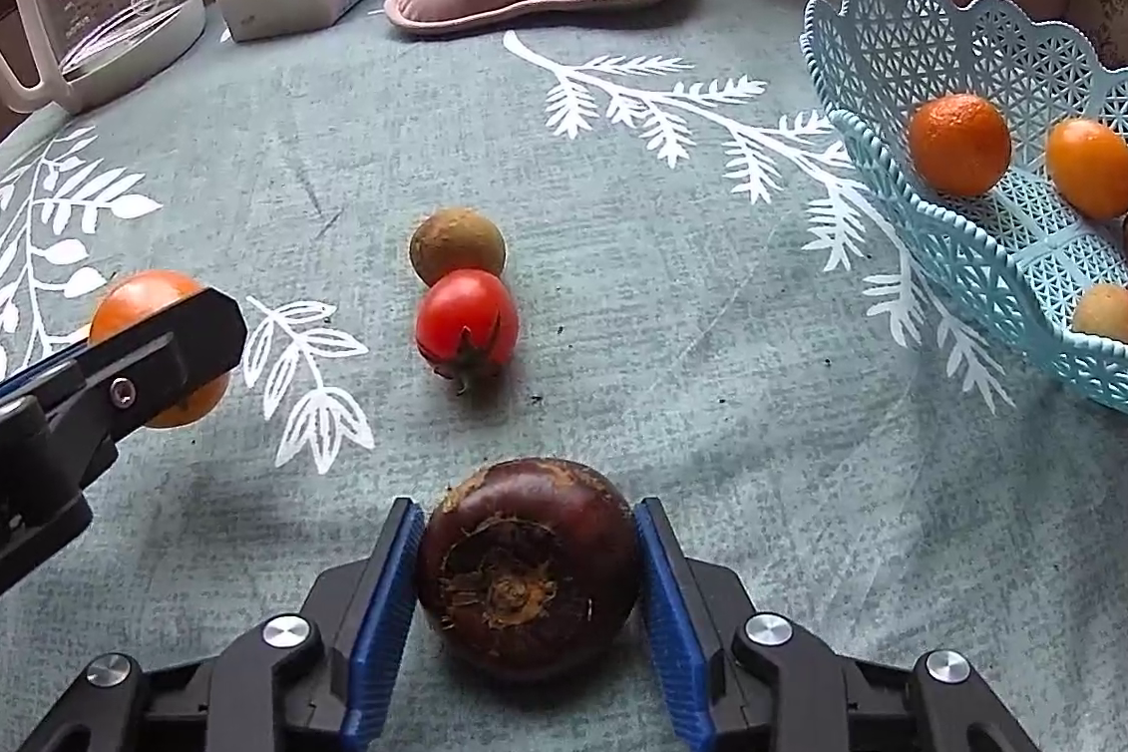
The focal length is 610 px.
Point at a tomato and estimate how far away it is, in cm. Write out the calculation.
Position in the image: (465, 327)
Opposite edges: (429, 362), (508, 290)
Size in the image = √((508 − 429)² + (362 − 290)²) = 107 px
Actual size ≈ 2.6 cm
Distance = focal length × actual size ÷ size in the image = 610 × 2.6 ÷ 107 = 14.8 cm
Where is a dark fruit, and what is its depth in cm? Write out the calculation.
Position in the image: (531, 548)
Opposite edges: (417, 569), (639, 569)
Size in the image = 639 − 417 = 222 px
Actual size ≈ 4.0 cm
Distance = focal length × actual size ÷ size in the image = 610 × 4.0 ÷ 222 = 11.0 cm
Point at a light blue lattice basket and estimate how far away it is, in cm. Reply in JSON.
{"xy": [940, 48], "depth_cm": 18.8}
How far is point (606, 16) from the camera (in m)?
0.286
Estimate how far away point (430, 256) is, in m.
0.166
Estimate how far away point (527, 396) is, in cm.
15.5
